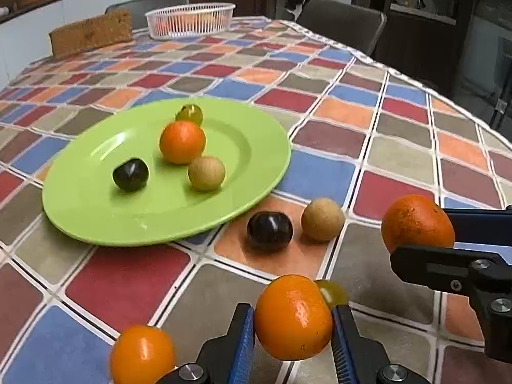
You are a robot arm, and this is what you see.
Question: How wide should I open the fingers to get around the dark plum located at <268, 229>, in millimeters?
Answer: around 28 millimeters

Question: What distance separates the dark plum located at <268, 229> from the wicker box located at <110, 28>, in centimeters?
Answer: around 90 centimeters

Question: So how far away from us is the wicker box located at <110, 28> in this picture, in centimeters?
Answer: around 66 centimeters

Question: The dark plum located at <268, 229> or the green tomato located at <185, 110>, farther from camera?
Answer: the green tomato

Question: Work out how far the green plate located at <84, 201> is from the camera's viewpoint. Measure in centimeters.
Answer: around 21 centimeters

